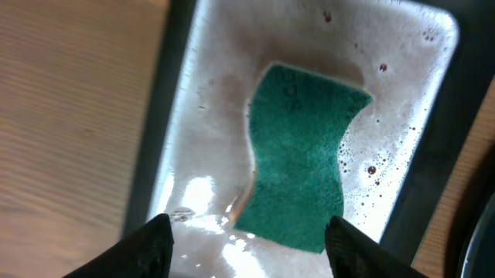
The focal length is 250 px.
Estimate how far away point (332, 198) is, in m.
0.173
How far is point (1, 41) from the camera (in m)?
0.179
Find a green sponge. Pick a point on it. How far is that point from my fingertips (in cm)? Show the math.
Where the fingertips would meet: at (247, 228), depth ~ 9.5 cm
Green sponge: at (302, 181), depth ~ 16.9 cm
Forward = object depth - fingertip depth = 16.9 - 9.5 = 7.4 cm
Right of the fingertips ~ 3.6 cm
Down from the fingertips ~ -0.5 cm
Total distance = sqrt(forward**2 + right**2 + down**2) = sqrt(7.4**2 + 3.6**2 + (-0.5)**2) = 8.2 cm
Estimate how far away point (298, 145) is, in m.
0.162
